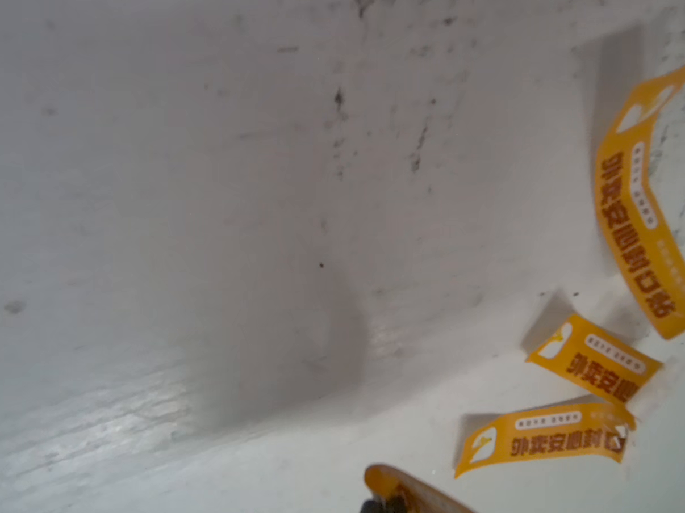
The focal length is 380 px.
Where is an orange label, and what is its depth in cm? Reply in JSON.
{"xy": [675, 302], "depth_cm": 11.5}
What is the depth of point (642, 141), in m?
0.110
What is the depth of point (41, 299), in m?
0.083
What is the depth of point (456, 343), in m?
0.117
